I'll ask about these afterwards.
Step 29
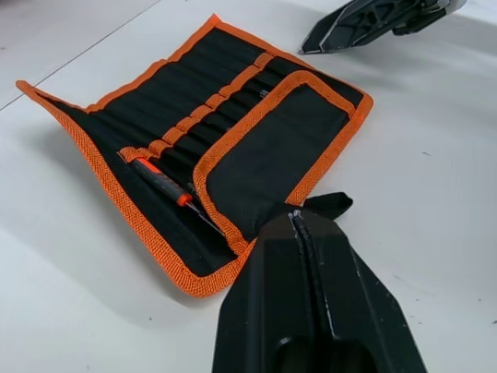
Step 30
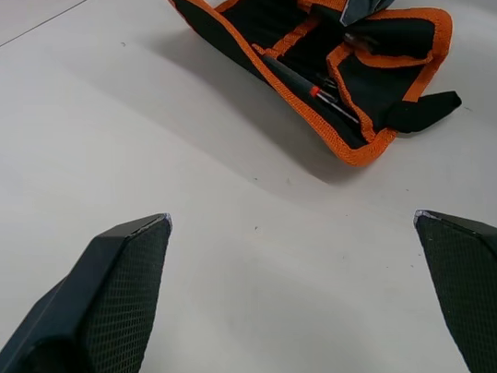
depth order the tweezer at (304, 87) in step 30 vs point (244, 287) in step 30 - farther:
the tweezer at (304, 87) in step 30
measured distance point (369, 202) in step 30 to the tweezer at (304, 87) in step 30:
74 mm
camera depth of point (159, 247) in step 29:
189 mm
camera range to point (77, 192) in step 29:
226 mm
